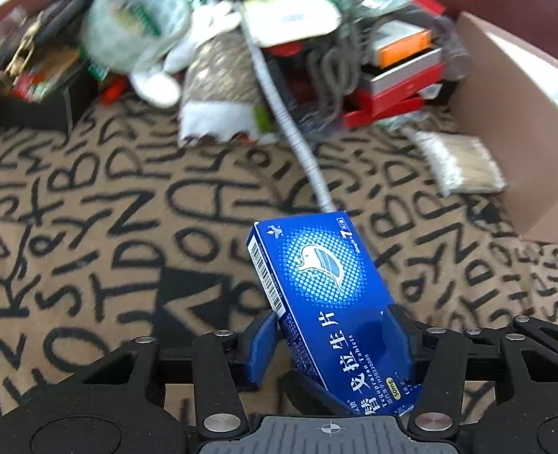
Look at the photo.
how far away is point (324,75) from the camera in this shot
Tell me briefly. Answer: In this image, the depth of point (324,75) is roughly 286mm.
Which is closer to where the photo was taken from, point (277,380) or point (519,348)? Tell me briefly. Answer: Point (277,380) and point (519,348) differ in depth, and the closer of them is point (519,348).
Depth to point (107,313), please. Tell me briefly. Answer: The camera sees point (107,313) at a depth of 185mm.
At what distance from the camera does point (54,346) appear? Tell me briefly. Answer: Seen from the camera, point (54,346) lies at a depth of 164mm.
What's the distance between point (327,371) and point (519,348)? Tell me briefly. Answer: As the crow flies, point (327,371) to point (519,348) is 76mm.
